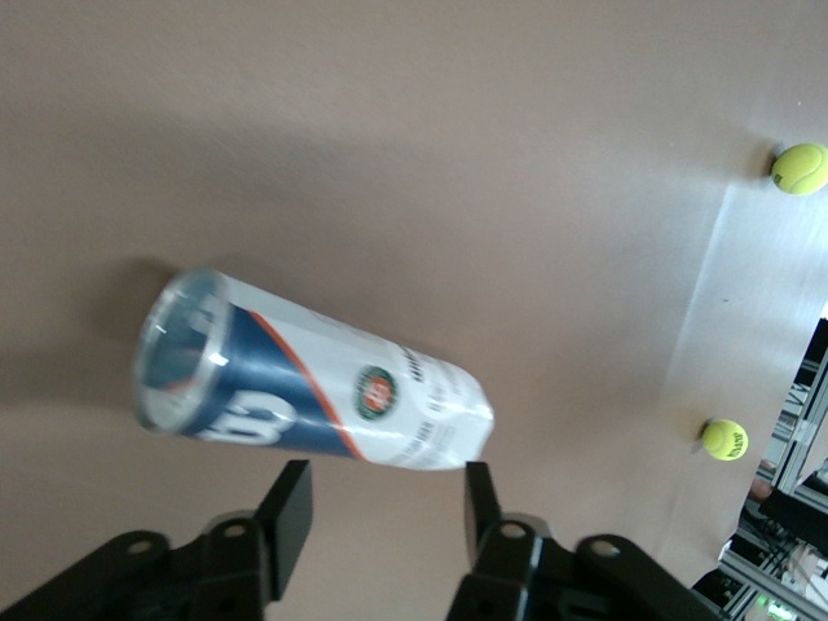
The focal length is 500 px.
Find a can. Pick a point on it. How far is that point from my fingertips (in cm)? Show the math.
Where the fingertips would meet: pixel (386, 505), depth: about 16.4 cm
Can: pixel (312, 391), depth: about 23.5 cm
Ahead = object depth - fingertip depth = 23.5 - 16.4 = 7.1 cm
Right of the fingertips: about -3.9 cm
Down from the fingertips: about -2.7 cm
Total distance = sqrt(ahead^2 + right^2 + down^2) = sqrt(7.1^2 + (-3.9)^2 + (-2.7)^2) = 8.5 cm
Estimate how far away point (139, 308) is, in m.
0.243
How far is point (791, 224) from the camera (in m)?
0.847
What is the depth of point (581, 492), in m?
0.648
